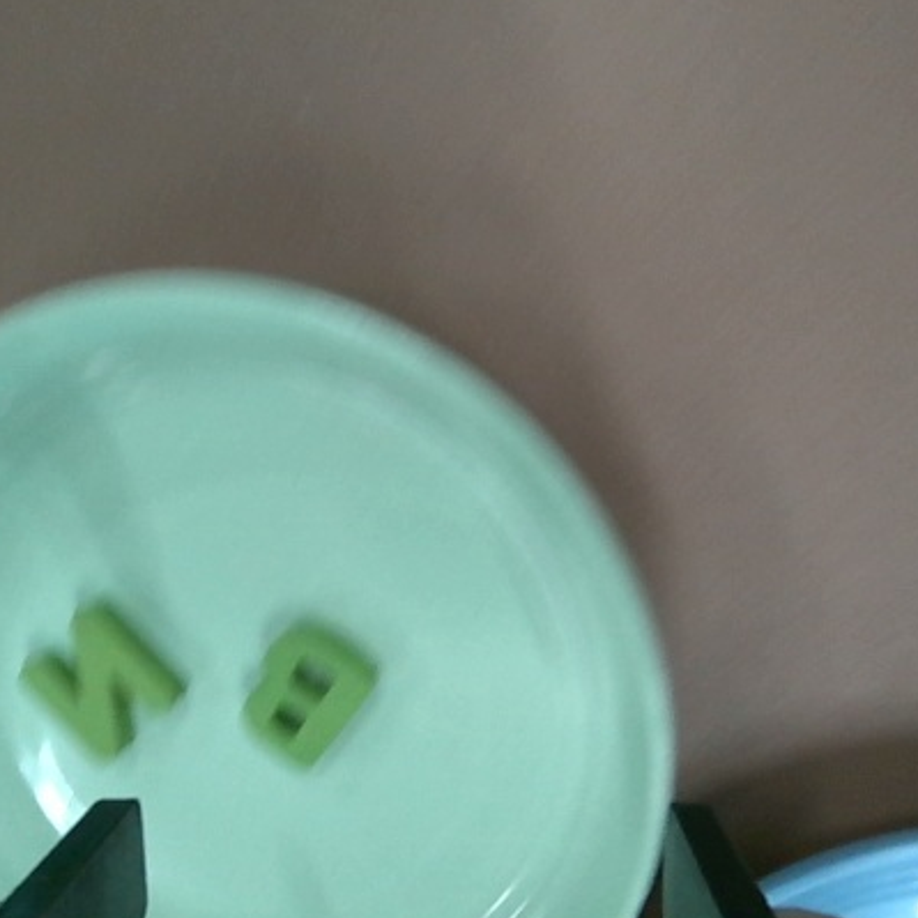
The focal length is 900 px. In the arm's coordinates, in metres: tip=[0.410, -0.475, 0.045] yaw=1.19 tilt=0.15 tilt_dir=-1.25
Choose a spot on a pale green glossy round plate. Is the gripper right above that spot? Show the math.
Pale green glossy round plate: at (477, 557)
Where the gripper would land: (438, 748)
Error right in the image ≈ 0.010 m
Error up in the image ≈ 0.046 m
Image right, in the arm's axes = (cos(yaw), sin(yaw)) = (cos(1.19), sin(1.19)) = (0.372, 0.928)
Image up, in the arm's axes = (-sin(yaw), cos(yaw)) = (-0.928, 0.372)
Move = error right × image right + error up × image up = 0.010 × (0.372, 0.928) + 0.046 × (-0.928, 0.372) = (-0.039, 0.026) m
Goal = tip + move = (0.410, -0.475) + (-0.039, 0.026) = (0.371, -0.449) m
Distance to move = √((-0.039)² + 0.026²) = 0.047 m
Lined up (within 0.02 m)? 0.047 ≥ 0.02, so no
